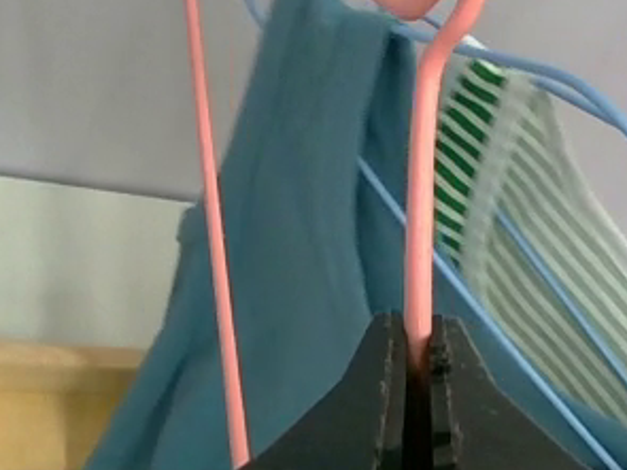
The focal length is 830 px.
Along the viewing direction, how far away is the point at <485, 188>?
about 0.374 meters
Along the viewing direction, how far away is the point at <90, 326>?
about 0.664 meters
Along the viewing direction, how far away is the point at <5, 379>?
about 0.599 meters
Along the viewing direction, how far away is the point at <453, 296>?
about 0.344 meters
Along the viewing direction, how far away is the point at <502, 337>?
about 0.330 meters
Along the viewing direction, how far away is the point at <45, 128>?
about 0.664 meters
